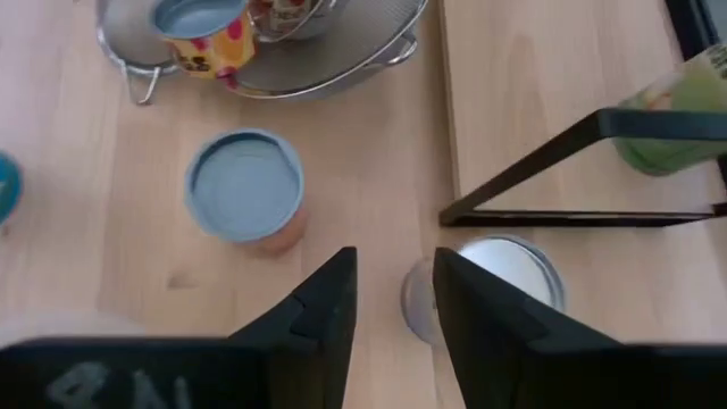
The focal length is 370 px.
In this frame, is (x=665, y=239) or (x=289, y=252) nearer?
(x=289, y=252)

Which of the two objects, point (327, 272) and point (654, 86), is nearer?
point (327, 272)

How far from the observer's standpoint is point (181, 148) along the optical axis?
0.942ft

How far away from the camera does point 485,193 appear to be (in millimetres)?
219

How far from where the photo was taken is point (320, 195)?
0.952 feet

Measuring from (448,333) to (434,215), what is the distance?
0.688ft

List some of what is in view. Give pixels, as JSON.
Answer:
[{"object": "white-topped can", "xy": [507, 273]}]

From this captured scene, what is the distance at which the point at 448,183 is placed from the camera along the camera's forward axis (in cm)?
30.6

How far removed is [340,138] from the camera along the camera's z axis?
0.998ft

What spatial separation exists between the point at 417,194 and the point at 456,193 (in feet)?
0.132

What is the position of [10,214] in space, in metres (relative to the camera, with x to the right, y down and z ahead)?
(-0.252, 0.006, 0.260)

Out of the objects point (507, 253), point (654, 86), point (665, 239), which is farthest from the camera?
point (665, 239)

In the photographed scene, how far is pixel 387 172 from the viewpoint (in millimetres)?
302

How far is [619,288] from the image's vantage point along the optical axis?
30.0cm

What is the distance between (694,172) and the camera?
0.935ft

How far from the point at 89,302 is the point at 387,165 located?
238mm

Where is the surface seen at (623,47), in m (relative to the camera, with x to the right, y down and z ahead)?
(0.218, -0.134, 0.308)

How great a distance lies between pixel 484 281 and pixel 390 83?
0.271 metres
